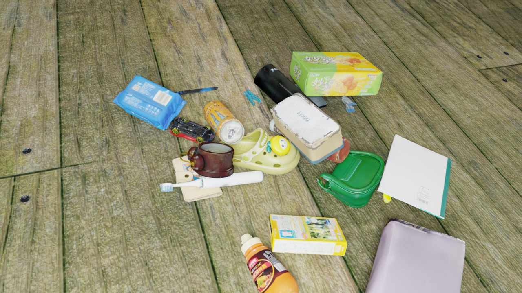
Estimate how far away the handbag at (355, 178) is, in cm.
82.9
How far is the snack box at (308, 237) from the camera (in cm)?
72.3
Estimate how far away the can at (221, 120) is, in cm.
85.7
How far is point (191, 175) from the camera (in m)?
0.792
